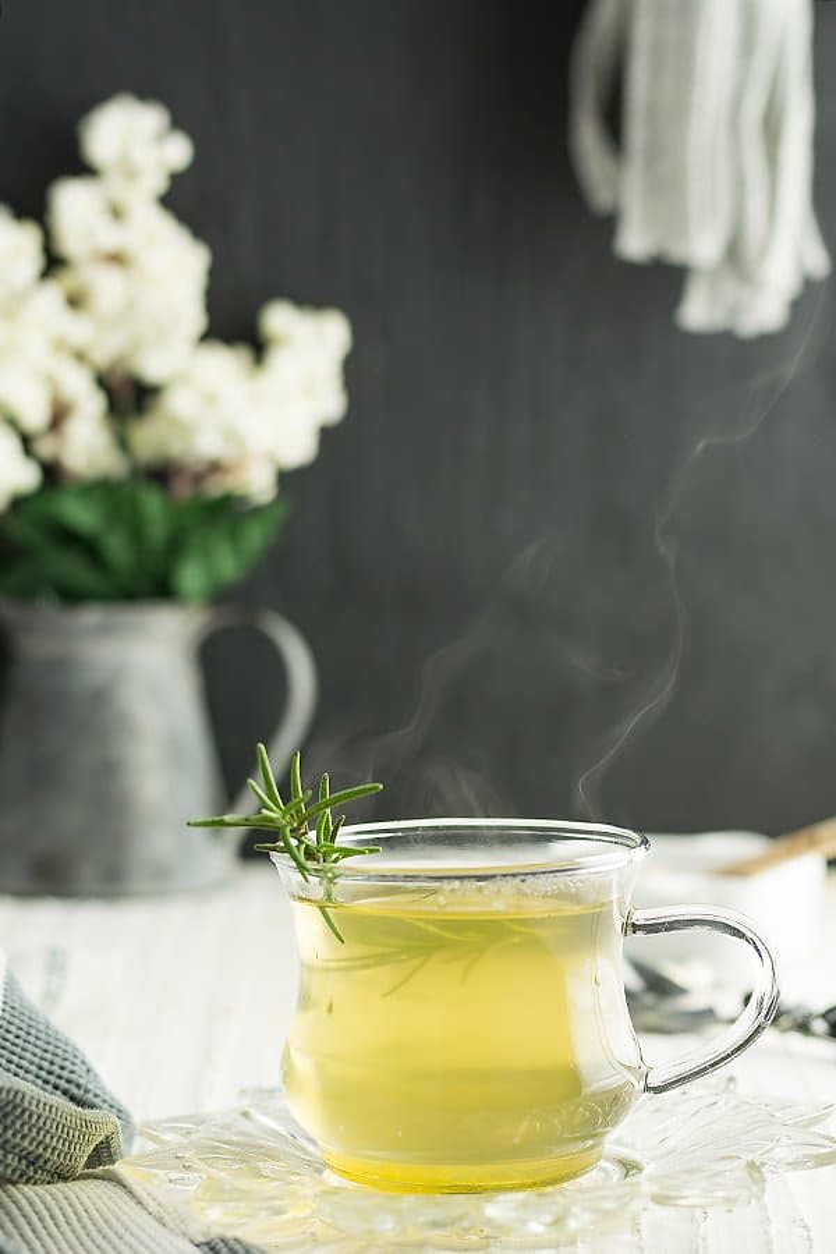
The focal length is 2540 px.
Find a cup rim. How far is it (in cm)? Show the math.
Position in the image: (449, 829)
Endpoints: (273, 860), (649, 843)
Apparent size = √((649 − 273)² + (860 − 843)²) = 376 px
Actual size ≈ 8.6 cm
Distance from the camera = focal length × actual size / apparent size = 2540 × 8.6 / 376 = 58.1 cm
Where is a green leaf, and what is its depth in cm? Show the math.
Position in the image: (222, 546)
Endpoints: (173, 590), (277, 499)
Apparent size = √((277 − 173)² + (590 − 499)²) = 138 px
Actual size ≈ 5.5 cm
Distance from the camera = focal length × actual size / apparent size = 2540 × 5.5 / 138 = 101.2 cm
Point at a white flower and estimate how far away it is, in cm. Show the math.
Position in the image: (248, 404)
Endpoints: (148, 466), (349, 335)
Apparent size = √((349 − 148)² + (466 − 335)²) = 240 px
Actual size ≈ 9.7 cm
Distance from the camera = focal length × actual size / apparent size = 2540 × 9.7 / 240 = 102.7 cm
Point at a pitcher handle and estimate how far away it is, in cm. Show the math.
Position in the image: (294, 680)
Endpoints: (264, 610), (283, 769)
Apparent size = √((283 − 264)² + (769 − 610)²) = 160 px
Actual size ≈ 6.6 cm
Distance from the camera = focal length × actual size / apparent size = 2540 × 6.6 / 160 = 104.8 cm
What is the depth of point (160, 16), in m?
1.089
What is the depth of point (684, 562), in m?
1.119
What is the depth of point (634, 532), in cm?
111.6
